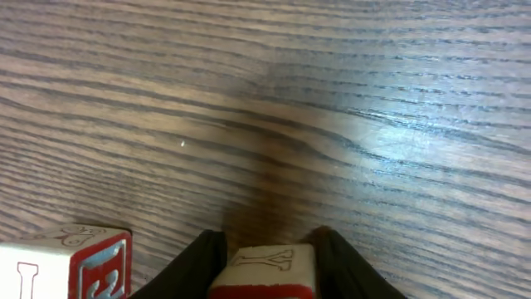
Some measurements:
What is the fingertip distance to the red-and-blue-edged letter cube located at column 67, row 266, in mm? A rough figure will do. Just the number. 62
